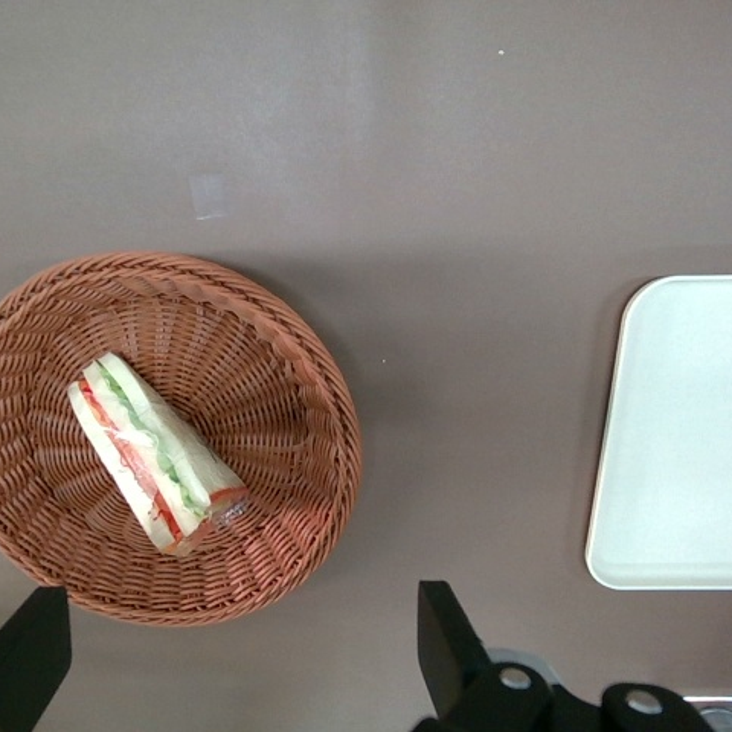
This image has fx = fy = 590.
1. Which one's closer to my fingers, the sandwich or the reddish-brown wicker basket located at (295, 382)?
The sandwich.
2. How far ahead of your fingertips is the cream tray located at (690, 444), counting only the way the gripper faces in cm?
29.2 cm.
3. How far left or right of the fingertips is the cream tray in cm?
33.3 cm right.
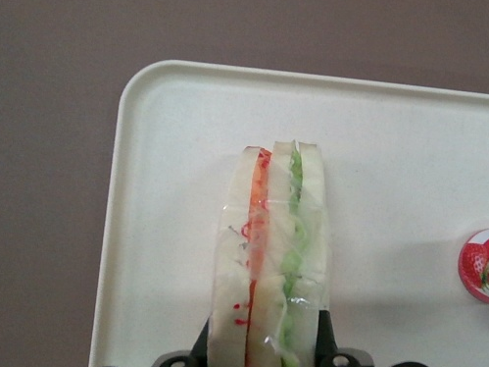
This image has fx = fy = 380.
4. Which one's closer to my fingers, the tray located at (418, 157) or the sandwich located at (270, 255)?
The sandwich.
